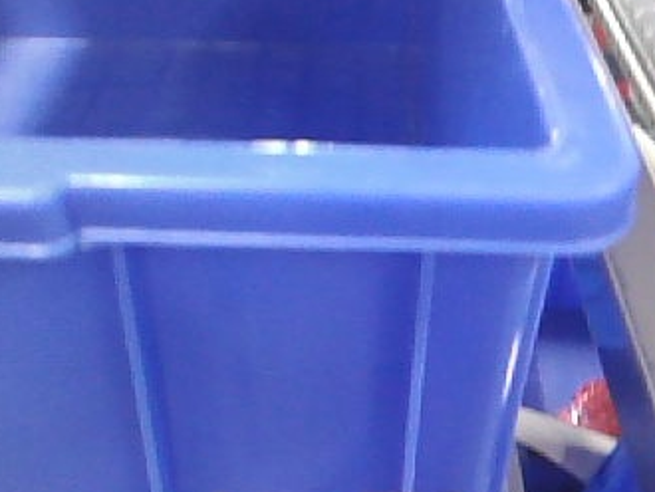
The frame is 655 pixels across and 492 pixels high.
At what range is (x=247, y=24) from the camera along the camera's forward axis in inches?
24.56

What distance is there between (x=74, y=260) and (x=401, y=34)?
1.388 feet

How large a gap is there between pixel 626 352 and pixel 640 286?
0.117 feet

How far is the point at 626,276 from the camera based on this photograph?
39.6 cm

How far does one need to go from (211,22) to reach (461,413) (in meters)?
0.43

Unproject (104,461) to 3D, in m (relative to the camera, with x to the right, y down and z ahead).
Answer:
(-0.059, 0.057, 0.255)

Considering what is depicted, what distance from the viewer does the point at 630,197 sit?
7.69 inches

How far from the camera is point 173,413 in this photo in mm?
247

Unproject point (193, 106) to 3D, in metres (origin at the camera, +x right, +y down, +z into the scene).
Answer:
(-0.077, -0.080, 0.568)

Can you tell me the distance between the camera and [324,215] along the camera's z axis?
0.634ft

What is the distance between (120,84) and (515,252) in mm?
432

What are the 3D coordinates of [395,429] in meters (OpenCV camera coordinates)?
(0.018, 0.047, 0.249)

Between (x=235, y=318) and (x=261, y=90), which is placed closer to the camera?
(x=235, y=318)

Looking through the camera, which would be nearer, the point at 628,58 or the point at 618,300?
the point at 618,300

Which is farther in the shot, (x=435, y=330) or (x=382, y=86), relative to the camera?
(x=382, y=86)

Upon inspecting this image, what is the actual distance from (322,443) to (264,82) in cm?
36.8

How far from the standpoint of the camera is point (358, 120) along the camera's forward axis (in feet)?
1.81

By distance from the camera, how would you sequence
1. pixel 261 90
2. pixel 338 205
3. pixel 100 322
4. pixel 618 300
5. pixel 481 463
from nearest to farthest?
pixel 338 205, pixel 100 322, pixel 481 463, pixel 618 300, pixel 261 90

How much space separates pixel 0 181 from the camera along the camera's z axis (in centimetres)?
18.6

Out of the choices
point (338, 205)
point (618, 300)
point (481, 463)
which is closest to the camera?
point (338, 205)

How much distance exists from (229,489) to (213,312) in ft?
0.22

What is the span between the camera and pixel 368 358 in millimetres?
233

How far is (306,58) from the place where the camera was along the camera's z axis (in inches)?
24.16
